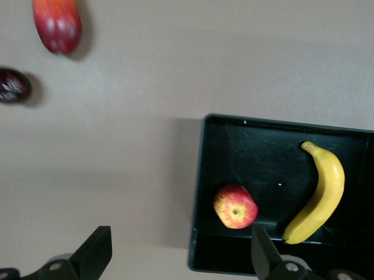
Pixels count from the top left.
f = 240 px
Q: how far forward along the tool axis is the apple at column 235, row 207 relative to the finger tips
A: 0.217 metres
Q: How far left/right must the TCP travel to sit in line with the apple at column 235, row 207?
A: right by 0.073 metres
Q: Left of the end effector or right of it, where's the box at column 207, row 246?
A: right
